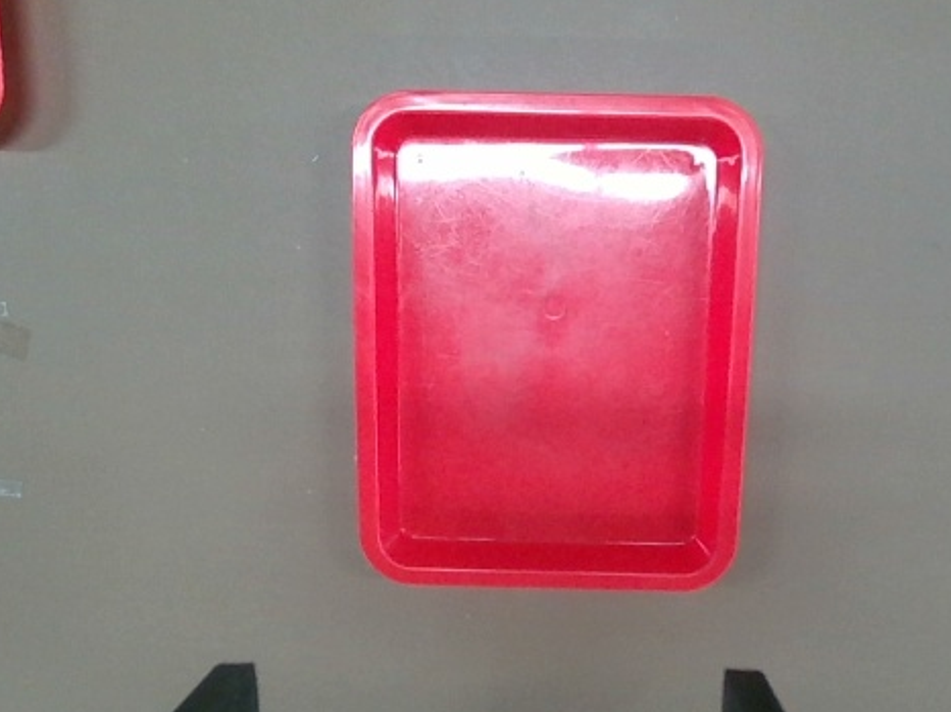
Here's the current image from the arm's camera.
Any idea how wide the plain red tray at pixel x=556, y=247 is in centimetres?
about 26.2 centimetres

